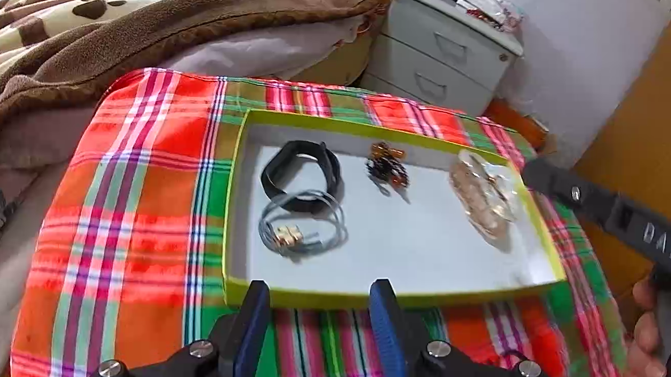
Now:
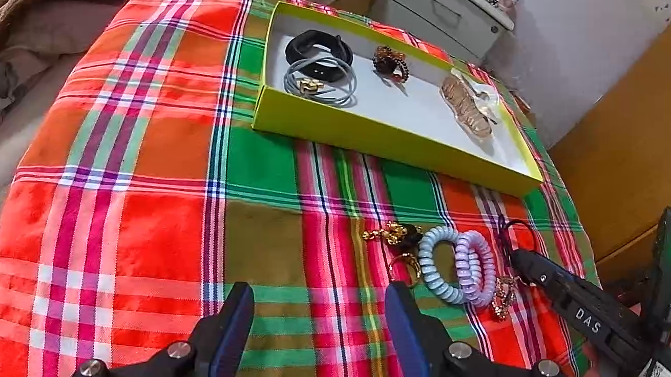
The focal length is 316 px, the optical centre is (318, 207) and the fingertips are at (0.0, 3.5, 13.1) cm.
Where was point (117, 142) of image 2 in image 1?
[92, 333]
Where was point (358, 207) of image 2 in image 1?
out of view
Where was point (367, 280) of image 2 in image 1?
out of view
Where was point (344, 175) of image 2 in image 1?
[330, 345]
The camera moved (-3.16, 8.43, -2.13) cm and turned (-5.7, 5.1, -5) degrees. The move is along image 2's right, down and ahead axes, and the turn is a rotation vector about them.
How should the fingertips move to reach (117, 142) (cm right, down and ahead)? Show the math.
Same point in image 1: (92, 333)
Lens distortion: too large to triangulate
Depth ≈ 15.0 cm
Right of the camera ≈ -11.4 cm
Down from the camera ≈ -3.7 cm
From the fingertips = (right, down, depth) - fingertips = (-11.4, -3.7, 15.0) - (0.0, 3.5, 13.1) = (-11.4, -7.2, 1.9) cm
Is that point where the fingertips would close? no
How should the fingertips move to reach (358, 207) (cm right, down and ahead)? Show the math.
Same point in image 1: out of view, so can't triangulate
Depth ≈ 19.3 cm
Right of the camera = (x - centre x) * depth / focal length = (358 - 318) * 19.3 / 316 = 2.4 cm
Down from the camera = (y - centre y) * depth / focal length = (207 - 207) * 19.3 / 316 = 0.0 cm
From the fingertips = (right, down, depth) - fingertips = (2.4, 0.0, 19.3) - (0.0, 3.5, 13.1) = (2.4, -3.5, 6.2) cm
Is that point where the fingertips would close? no
